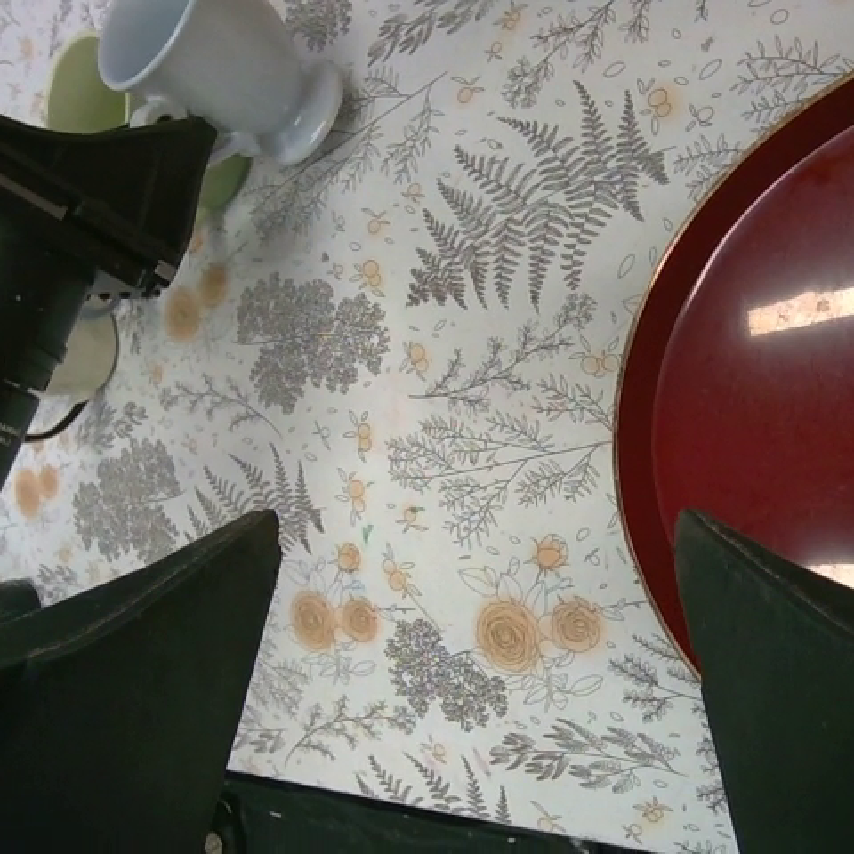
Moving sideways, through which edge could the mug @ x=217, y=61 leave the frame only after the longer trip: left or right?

right

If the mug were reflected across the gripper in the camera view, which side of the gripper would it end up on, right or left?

right

